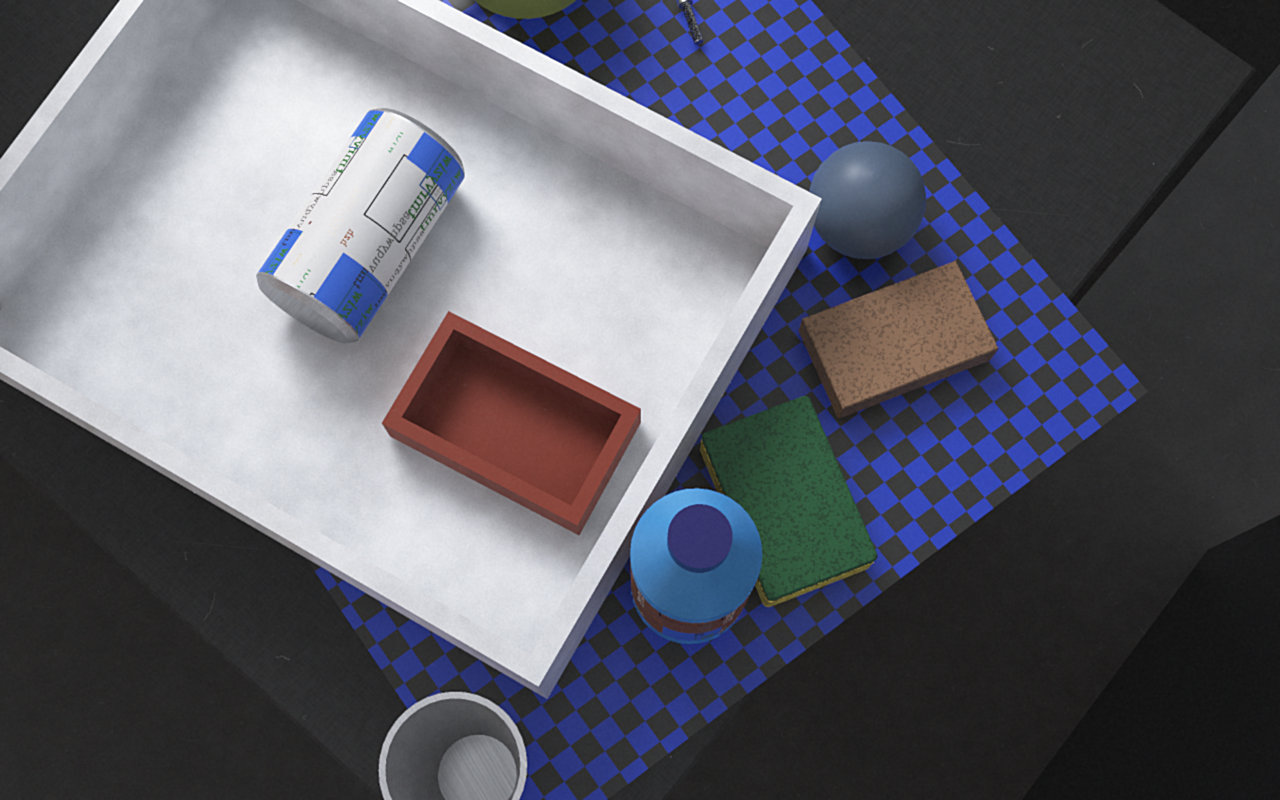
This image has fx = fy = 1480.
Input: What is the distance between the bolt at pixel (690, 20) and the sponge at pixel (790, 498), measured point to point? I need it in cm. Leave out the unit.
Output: 30.9
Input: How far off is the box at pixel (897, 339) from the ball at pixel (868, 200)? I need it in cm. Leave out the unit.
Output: 8.1
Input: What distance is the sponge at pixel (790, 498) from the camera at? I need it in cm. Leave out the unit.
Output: 80.4
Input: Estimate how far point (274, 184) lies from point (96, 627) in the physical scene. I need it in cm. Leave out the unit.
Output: 81.3
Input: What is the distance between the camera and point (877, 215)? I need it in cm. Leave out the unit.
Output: 81.8
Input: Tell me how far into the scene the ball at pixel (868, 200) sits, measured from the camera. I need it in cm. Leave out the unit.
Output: 81.6
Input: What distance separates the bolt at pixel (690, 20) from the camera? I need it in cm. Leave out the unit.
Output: 91.0
